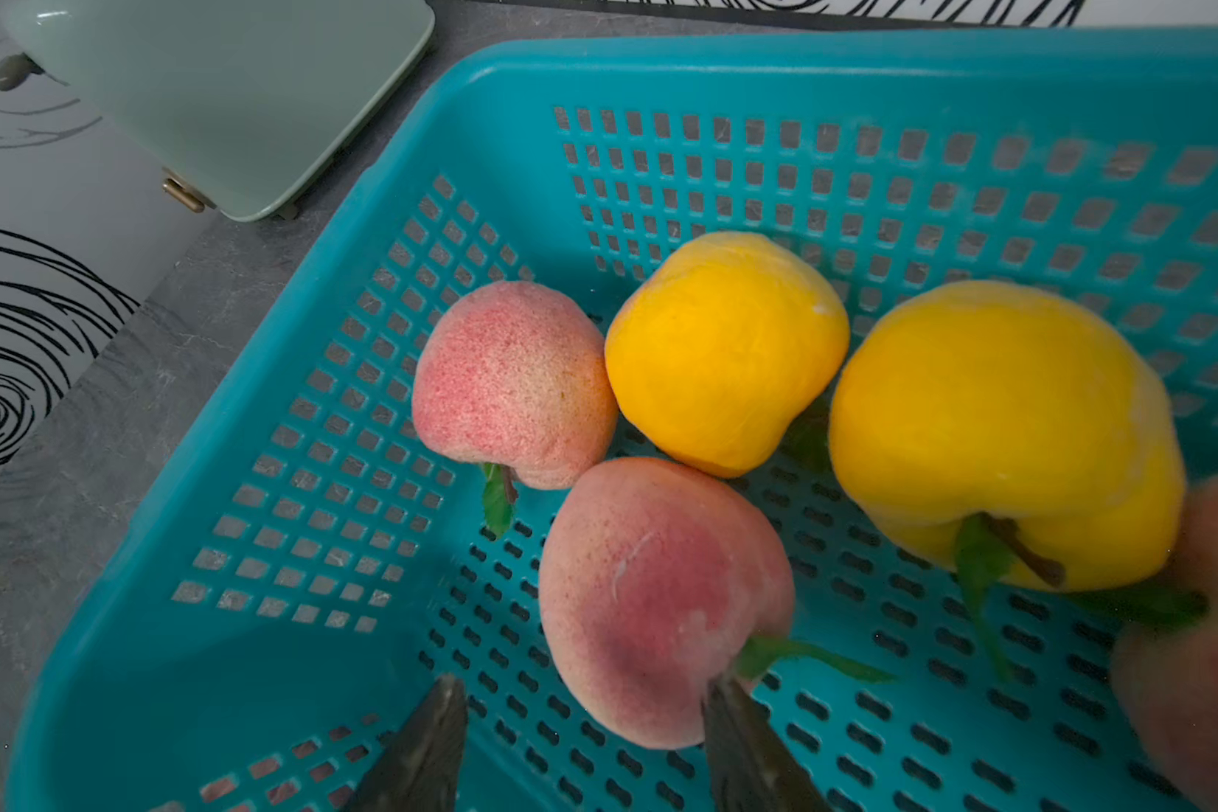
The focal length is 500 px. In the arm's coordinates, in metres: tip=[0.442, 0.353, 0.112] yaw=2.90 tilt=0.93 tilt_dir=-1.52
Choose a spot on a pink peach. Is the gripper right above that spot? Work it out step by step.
Pink peach: pixel (655, 592)
Spot straight below the gripper: (632, 640)
Gap right in the image: about 0.007 m
Gap up in the image: about 0.011 m
Image right, in the arm's axes = (cos(yaw), sin(yaw)) = (cos(2.90), sin(2.90)) = (-0.971, 0.239)
Image up, in the arm's axes = (-sin(yaw), cos(yaw)) = (-0.239, -0.971)
Move = gap right * image right + gap up * image up = 0.007 * (-0.971, 0.239) + 0.011 * (-0.239, -0.971) = (-0.009, -0.009) m
Target = tip + move = (0.442, 0.353) + (-0.009, -0.009) = (0.433, 0.344) m
Length of the move = sqrt((-0.009)^2 + (-0.009)^2) = 0.013 m
Lined up (within 0.02 m)? 0.013 < 0.02, so yes
